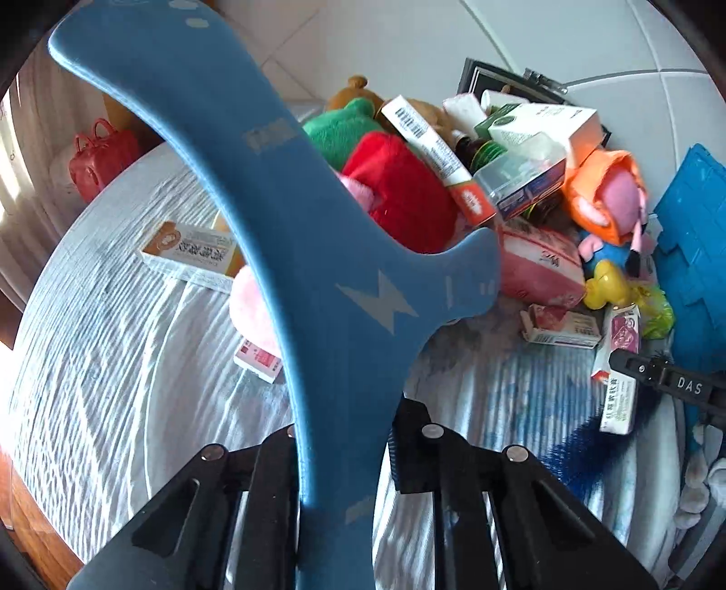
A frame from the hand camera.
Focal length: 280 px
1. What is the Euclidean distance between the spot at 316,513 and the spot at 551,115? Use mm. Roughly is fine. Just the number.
325
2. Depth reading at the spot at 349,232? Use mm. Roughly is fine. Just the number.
76
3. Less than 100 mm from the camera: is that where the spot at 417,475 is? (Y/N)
Y.
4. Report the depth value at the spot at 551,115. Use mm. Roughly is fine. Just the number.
169
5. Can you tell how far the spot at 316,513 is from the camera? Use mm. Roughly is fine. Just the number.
63
